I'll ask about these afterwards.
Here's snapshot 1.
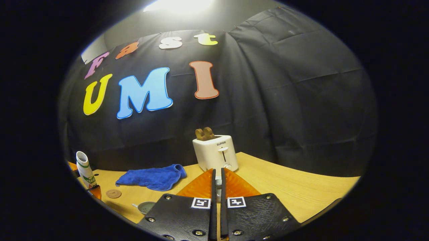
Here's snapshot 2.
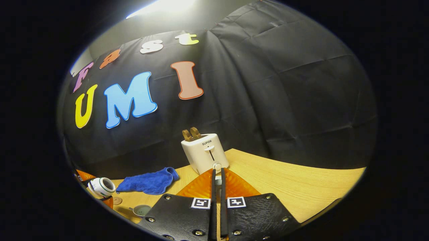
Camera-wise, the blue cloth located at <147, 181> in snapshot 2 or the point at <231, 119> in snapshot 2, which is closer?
blue cloth located at <147, 181> in snapshot 2
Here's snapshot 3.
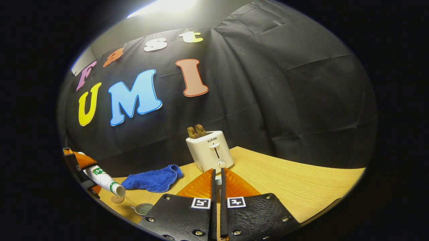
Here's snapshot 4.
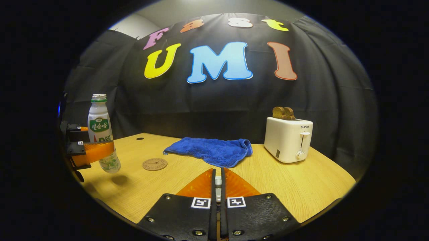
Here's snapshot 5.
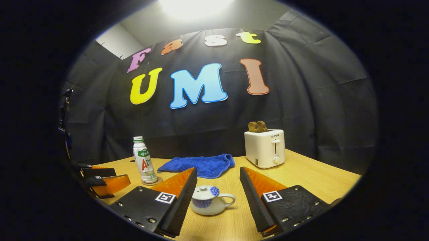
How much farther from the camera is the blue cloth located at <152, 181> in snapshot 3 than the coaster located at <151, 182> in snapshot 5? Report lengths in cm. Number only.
6.4
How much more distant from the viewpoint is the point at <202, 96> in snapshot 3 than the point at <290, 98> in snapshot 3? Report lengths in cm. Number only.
29.5
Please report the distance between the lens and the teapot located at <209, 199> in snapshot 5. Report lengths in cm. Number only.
14.5
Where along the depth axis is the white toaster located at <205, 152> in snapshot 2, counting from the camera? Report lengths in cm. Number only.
35.2
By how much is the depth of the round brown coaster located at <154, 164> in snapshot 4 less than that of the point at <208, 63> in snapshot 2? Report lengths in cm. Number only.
40.4
